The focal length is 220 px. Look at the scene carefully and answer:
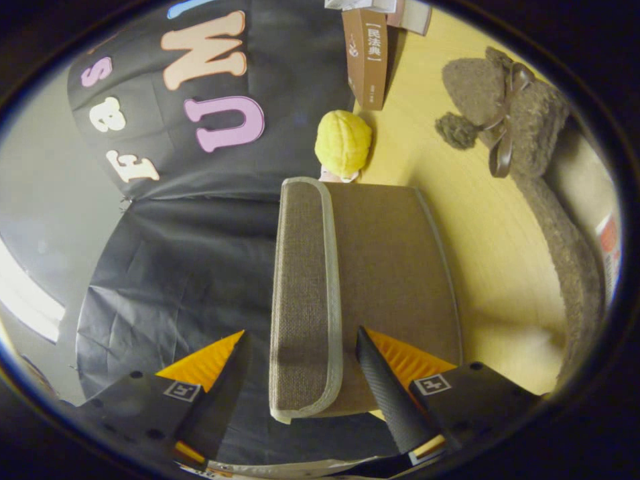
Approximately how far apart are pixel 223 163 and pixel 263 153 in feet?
0.674

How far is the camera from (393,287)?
17.5 centimetres

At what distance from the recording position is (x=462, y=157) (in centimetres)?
17.8

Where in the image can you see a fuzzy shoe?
[508,112]

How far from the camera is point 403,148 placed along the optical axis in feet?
0.974

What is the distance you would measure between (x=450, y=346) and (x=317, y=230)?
0.564ft

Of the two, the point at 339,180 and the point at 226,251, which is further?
the point at 226,251

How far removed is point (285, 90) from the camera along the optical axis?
57.9 cm

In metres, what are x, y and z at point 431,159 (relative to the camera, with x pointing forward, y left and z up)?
(0.235, -0.142, 0.116)

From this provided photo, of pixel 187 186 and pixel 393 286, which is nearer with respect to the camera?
pixel 393 286

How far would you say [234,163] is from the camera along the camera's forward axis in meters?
0.897

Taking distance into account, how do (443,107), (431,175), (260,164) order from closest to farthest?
1. (443,107)
2. (431,175)
3. (260,164)

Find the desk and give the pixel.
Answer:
(475, 220)

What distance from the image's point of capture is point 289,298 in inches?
6.04

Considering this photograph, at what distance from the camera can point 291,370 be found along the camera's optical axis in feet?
0.397

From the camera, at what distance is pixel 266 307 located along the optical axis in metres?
0.719

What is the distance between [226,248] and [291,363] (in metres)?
0.821

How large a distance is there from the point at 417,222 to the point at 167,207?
123.8 cm

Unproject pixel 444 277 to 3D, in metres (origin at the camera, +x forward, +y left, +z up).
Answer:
(0.190, -0.124, -0.040)
